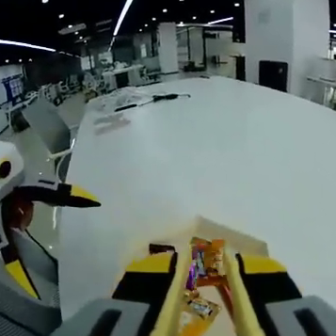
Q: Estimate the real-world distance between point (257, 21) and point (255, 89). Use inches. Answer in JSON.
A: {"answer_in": 87.5}
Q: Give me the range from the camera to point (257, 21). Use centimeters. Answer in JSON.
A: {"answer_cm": 220.2}
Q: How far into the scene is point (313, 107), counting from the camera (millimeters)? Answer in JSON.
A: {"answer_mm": 764}
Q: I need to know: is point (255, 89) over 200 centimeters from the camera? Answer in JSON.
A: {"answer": false}
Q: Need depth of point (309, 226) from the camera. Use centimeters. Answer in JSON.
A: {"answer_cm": 26.2}
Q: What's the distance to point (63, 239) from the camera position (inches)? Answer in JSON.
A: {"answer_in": 12.9}
